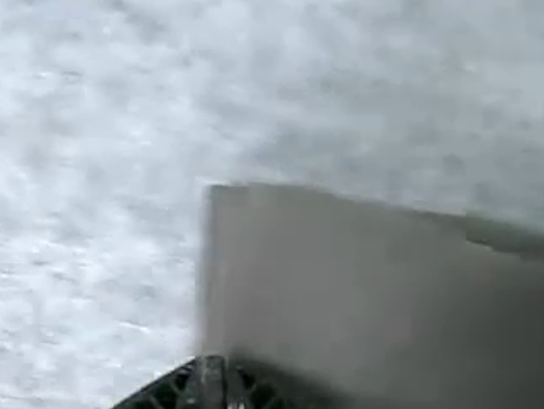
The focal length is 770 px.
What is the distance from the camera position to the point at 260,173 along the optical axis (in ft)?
0.470

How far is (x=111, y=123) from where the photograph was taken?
0.140 m

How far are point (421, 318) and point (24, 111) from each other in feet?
0.269

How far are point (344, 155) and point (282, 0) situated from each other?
1.16 inches

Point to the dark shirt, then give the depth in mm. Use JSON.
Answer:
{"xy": [497, 397], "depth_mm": 148}

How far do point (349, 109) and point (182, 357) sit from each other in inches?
2.37

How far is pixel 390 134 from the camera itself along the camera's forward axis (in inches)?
5.58

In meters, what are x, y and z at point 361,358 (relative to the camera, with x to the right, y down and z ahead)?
(0.017, 0.030, 0.147)

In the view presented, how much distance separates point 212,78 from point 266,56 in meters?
0.010

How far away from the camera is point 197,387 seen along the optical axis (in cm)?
12.0

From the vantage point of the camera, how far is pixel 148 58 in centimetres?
13.6

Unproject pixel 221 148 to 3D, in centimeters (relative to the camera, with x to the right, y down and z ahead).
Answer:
(-0.9, -1.0, 14.2)

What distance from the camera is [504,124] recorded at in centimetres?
14.2

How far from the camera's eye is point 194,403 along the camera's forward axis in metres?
0.117

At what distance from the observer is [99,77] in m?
0.137
